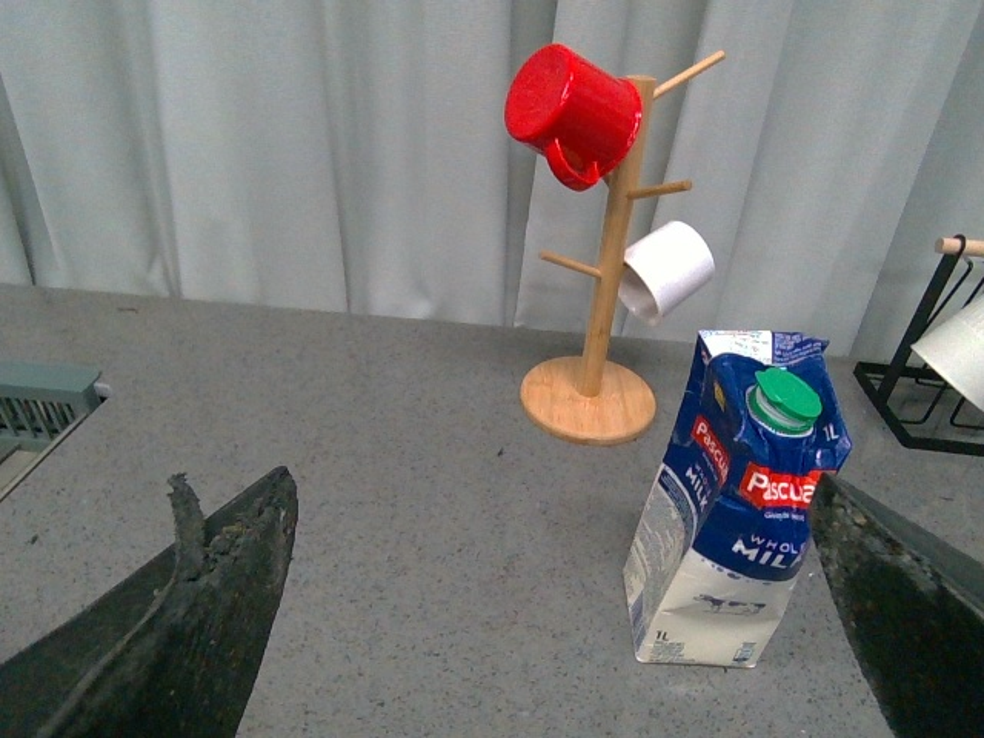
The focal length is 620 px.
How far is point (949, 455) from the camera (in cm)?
57.0
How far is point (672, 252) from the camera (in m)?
0.513
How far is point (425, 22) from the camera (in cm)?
55.5
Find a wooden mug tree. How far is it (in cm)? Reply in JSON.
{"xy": [581, 398], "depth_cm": 58.7}
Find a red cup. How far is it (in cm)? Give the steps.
Location: (575, 114)
Edges: (523, 64), (622, 157)
Size in the image = √((622 - 523)² + (157 - 64)²) = 136 px
True size ≈ 9.4 cm
Distance from the camera = focal length × true size / size in the image = 620 × 9.4 / 136 = 42.9 cm
